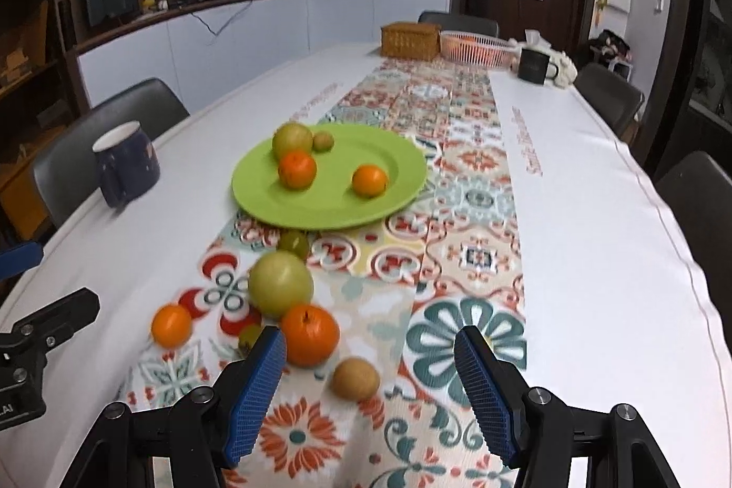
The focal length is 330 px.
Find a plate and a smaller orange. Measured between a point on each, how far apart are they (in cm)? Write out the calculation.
Plate: at (328, 205), depth ≈ 31.7 cm
Smaller orange: at (296, 167), depth ≈ 31.8 cm
Gap across the image ≈ 5.3 cm
Depth gap = 31.8 − 31.7 = 0.1 cm
Distance = √(gap across the image² + depth gap²) = √(5.3² + 0.1²) = 5.3 cm
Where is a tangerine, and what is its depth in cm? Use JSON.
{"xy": [311, 331], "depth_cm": 19.0}
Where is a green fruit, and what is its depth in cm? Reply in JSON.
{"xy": [279, 279], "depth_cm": 21.0}
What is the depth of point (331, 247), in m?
0.285
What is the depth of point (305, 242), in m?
0.263
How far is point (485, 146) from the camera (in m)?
0.429
